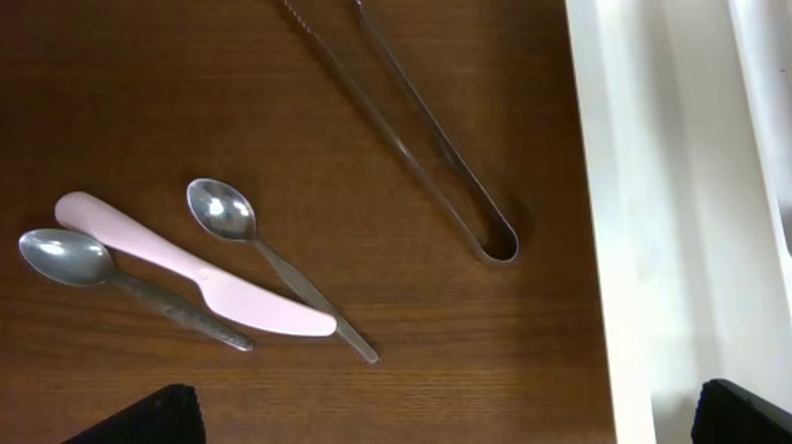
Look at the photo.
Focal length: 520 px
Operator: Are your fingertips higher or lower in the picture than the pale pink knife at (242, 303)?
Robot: In the picture, the fingertips appear lower than the pale pink knife at (242, 303).
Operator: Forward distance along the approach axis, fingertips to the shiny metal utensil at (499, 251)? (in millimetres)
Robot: 192 mm or so.
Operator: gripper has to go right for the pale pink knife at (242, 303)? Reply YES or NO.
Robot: NO
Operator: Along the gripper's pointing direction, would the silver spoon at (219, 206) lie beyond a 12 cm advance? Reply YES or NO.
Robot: YES
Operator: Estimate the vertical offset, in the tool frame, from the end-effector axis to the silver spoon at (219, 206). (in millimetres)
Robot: The up/down offset of the silver spoon at (219, 206) from the tool axis, in the gripper frame, is 42 mm down.
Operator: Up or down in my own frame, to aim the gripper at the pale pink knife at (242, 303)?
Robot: In the gripper's own frame, pointing straight at the pale pink knife at (242, 303) requires the gripper to move down.
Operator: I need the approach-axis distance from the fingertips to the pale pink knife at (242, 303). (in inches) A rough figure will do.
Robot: It's 7 in.
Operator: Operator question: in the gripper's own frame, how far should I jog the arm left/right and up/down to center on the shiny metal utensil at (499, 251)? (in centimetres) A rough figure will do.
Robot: The gripper should go 3 cm to the right and 7 cm down.
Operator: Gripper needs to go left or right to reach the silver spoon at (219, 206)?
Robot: Should be left.
